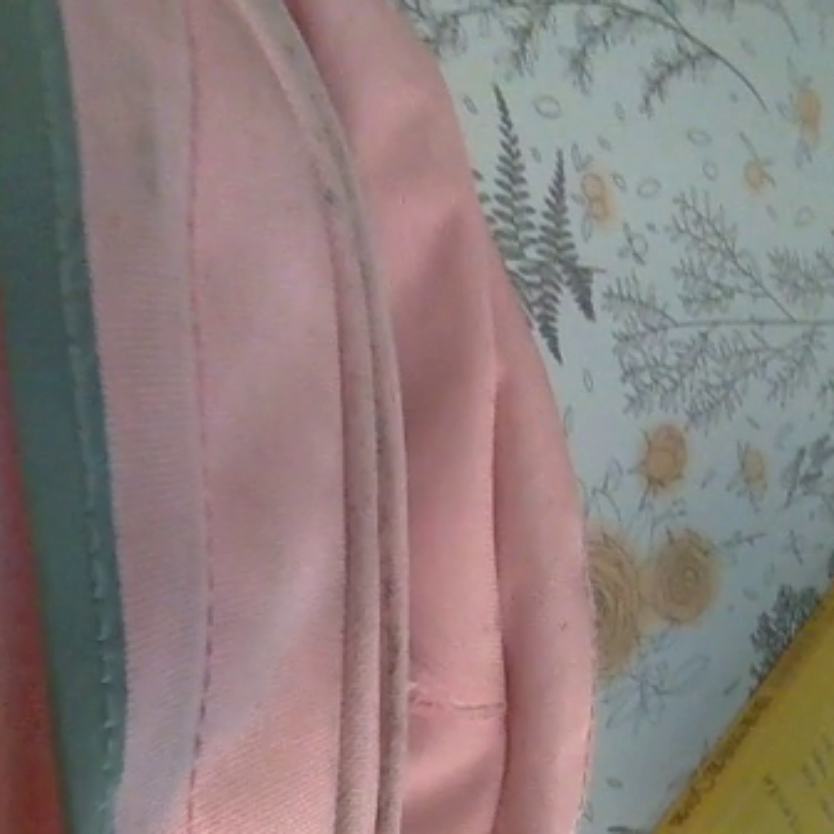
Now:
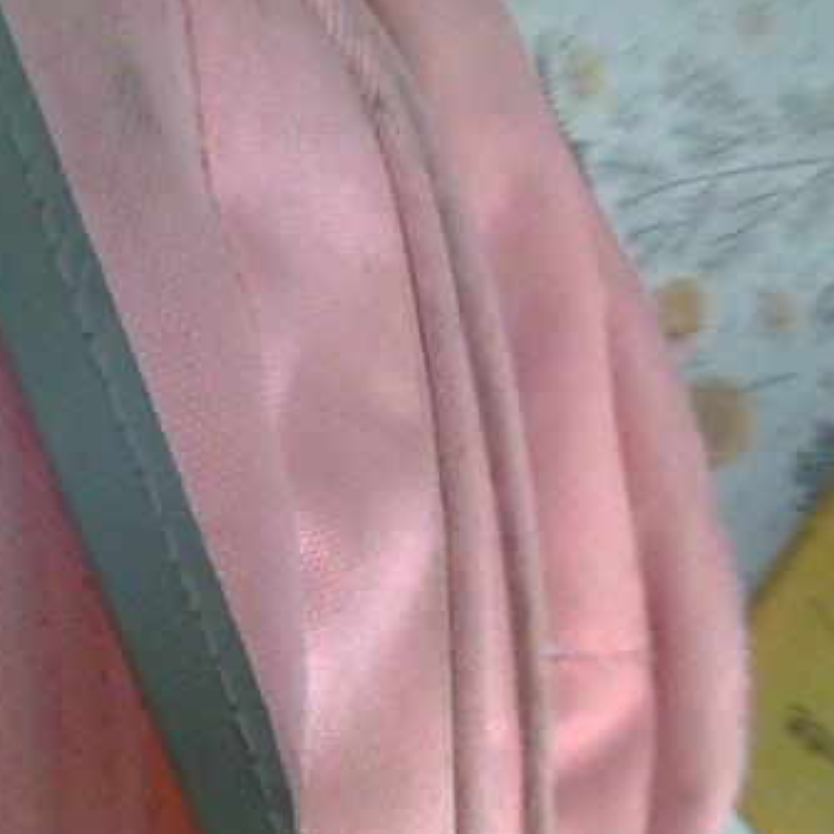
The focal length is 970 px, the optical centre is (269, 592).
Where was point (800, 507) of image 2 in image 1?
[759, 674]
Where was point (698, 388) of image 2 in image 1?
[672, 539]
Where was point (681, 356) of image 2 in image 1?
[660, 506]
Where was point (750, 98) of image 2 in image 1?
[746, 250]
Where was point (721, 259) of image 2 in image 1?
[707, 409]
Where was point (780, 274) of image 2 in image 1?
[760, 432]
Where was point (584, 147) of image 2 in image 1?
[588, 274]
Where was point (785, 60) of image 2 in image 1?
[780, 219]
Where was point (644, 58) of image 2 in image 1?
[654, 192]
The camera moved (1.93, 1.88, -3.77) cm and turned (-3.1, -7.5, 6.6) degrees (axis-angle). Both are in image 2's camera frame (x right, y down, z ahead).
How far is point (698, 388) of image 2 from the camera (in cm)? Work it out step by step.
Match in image 1: (672, 539)
Lens distortion: small
Without the rotation = (672, 539) rotated by (3.1, 7.5, -6.6) degrees = (820, 424)
Parallax in x = 820 − 698 = 122 px
Pixels from centre = 820 − 269 = 551 px
Depth = (focal length × move right − pixels from centre × move ahead) / parallax = (970 × 1.93 − 551 × (-3.77)) / 122 = (1872.1 − (-2077.27)) / 122 = 3949.37 / 122 = 32.4 cm
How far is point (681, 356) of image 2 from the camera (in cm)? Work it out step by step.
Match in image 1: (660, 506)
Lens distortion: small
Without the rotation = (660, 506) rotated by (3.1, 7.5, -6.6) degrees = (803, 390)
Parallax in x = 803 − 681 = 122 px
Pixels from centre = 803 − 269 = 534 px
Depth = (focal length × move right − pixels from centre × move ahead) / parallax = (970 × 1.93 − 534 × (-3.77)) / 122 = (1872.1 − (-2013.18)) / 122 = 3885.28 / 122 = 31.8 cm
